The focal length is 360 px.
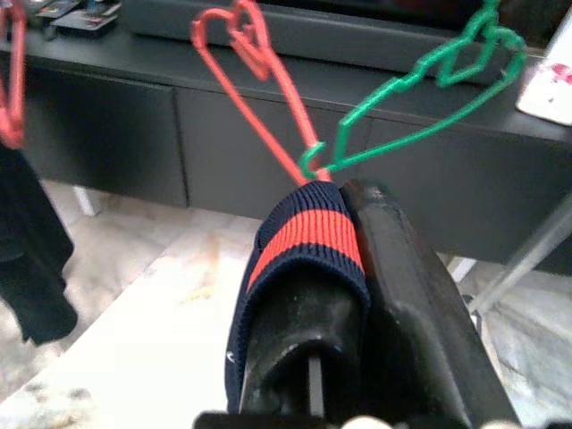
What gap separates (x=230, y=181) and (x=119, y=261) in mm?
443

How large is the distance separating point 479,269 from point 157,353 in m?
0.957

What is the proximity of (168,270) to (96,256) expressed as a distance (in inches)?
8.42

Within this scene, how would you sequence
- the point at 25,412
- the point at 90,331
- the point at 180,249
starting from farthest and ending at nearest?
the point at 180,249
the point at 90,331
the point at 25,412

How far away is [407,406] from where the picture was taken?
0.064 m

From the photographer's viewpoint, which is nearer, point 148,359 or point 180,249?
point 148,359

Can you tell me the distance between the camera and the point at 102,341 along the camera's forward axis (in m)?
0.859

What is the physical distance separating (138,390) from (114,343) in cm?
13.2

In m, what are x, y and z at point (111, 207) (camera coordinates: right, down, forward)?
(-0.560, -0.011, 1.151)

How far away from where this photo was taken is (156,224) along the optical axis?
1118mm

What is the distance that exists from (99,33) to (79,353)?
71.5 centimetres

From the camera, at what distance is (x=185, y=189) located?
86.4cm

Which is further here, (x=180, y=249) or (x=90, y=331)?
(x=180, y=249)

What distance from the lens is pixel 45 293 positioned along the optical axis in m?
0.673

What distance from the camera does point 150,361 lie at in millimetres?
838

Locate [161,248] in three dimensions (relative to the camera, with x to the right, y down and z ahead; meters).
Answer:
(-0.369, 0.108, 1.061)

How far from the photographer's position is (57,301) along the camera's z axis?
711 millimetres

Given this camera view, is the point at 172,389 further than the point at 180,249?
No

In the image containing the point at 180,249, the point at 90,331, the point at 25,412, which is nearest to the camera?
the point at 25,412

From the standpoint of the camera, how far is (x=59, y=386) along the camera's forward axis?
0.786 meters

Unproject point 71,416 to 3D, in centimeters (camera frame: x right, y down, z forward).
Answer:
(-44.6, 42.4, 74.9)

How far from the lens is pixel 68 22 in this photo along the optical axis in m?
0.769

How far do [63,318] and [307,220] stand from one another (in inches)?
33.59
